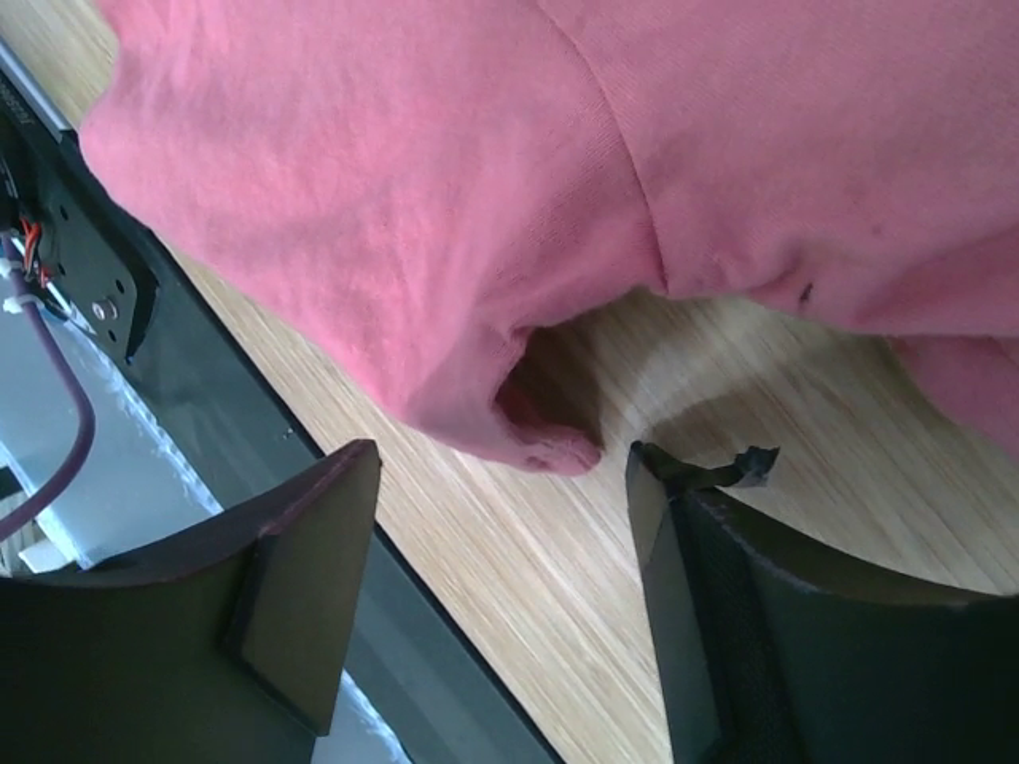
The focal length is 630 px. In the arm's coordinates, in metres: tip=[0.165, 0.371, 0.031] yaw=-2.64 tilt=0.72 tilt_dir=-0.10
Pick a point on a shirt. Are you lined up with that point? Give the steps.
Shirt: at (534, 438)
Going straight down, the gripper lands at: (547, 419)
Gap right in the picture ≈ 0.011 m, after correcting for the viewing angle (in raw pixels, the point is left of the landing spot)
Gap up in the picture ≈ 0.010 m, after correcting for the viewing angle (in raw pixels, the point is below the landing spot)
Picture right, in the arm's axes = (cos(yaw), sin(yaw)) = (cos(-2.64), sin(-2.64)) = (-0.877, -0.481)
Picture up, in the arm's axes = (-sin(yaw), cos(yaw)) = (0.481, -0.877)
Move = gap right × picture right + gap up × picture up = 0.011 × (-0.877, -0.481) + 0.010 × (0.481, -0.877) = (-0.005, -0.014) m
New position = tip + move = (0.165, 0.371) + (-0.005, -0.014) = (0.160, 0.357) m
Length of the move = √((-0.005)² + (-0.014)²) = 0.015 m
Lined up (within 0.02 m)? 0.015 < 0.02, so yes
